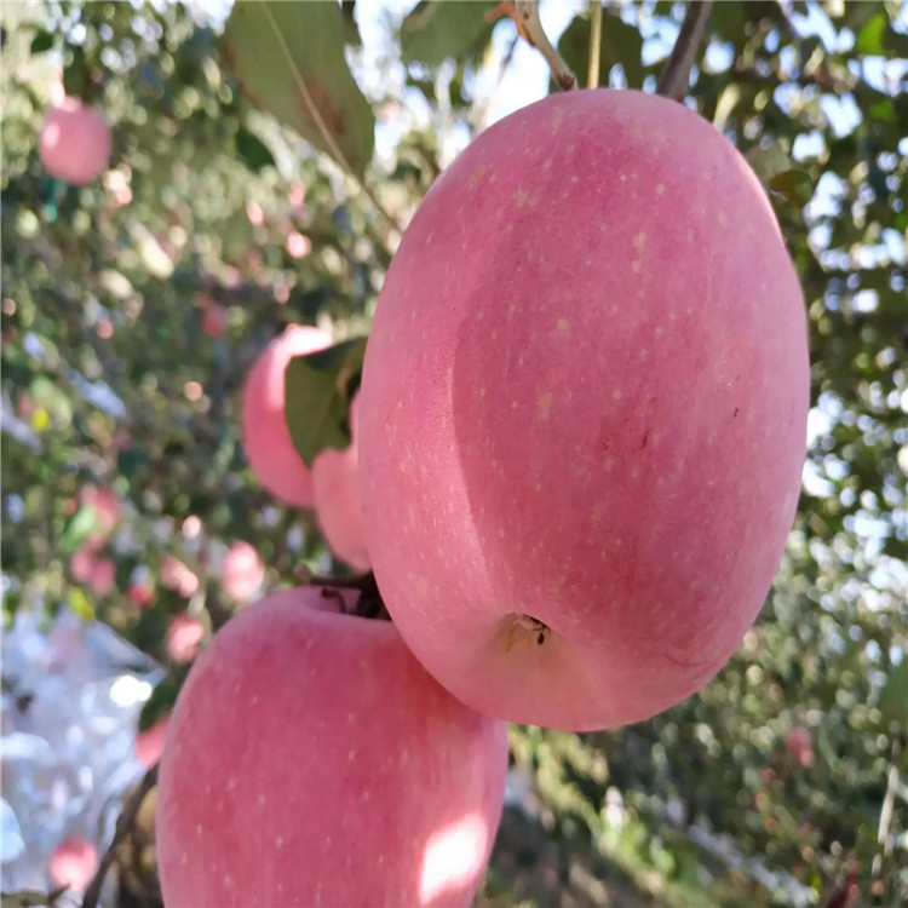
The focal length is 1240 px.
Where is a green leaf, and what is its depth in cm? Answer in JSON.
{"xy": [322, 397], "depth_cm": 51.6}
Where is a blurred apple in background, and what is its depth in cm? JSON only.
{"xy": [74, 142], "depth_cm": 96.0}
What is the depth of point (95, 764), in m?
1.170
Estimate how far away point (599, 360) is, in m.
0.347
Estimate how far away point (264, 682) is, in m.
0.417
